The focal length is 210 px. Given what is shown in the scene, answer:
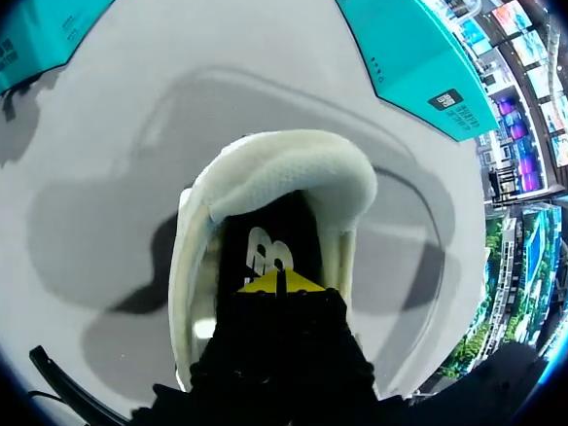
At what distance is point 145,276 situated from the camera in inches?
4.92

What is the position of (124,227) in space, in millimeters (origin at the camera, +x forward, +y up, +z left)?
(121, -13, 120)

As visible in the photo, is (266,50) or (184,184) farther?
(266,50)

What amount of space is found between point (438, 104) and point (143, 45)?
1.354ft

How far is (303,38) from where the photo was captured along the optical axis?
0.652ft

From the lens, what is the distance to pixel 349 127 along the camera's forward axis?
20.9 cm

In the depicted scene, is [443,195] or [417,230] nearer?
[417,230]

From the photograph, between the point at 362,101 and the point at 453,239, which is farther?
the point at 453,239

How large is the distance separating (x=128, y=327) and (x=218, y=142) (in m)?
0.174

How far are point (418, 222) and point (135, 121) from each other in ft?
1.156

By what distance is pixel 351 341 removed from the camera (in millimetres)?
65

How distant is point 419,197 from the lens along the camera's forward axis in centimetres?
25.7

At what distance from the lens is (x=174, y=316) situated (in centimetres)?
7.0

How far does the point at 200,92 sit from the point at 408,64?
244mm

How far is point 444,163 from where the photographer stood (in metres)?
0.313

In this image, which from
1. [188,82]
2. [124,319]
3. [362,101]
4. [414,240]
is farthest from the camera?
[414,240]

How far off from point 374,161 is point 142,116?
0.244 meters

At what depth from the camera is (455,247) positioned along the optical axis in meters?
0.315

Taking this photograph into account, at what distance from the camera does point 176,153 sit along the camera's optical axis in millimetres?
140

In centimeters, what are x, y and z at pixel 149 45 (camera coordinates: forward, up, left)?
(12.5, 17.1, 14.2)

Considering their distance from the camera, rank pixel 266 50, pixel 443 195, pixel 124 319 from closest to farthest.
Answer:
1. pixel 124 319
2. pixel 266 50
3. pixel 443 195

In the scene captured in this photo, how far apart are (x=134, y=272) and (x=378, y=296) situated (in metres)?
0.246

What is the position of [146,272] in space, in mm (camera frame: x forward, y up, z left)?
(126, -47, 103)
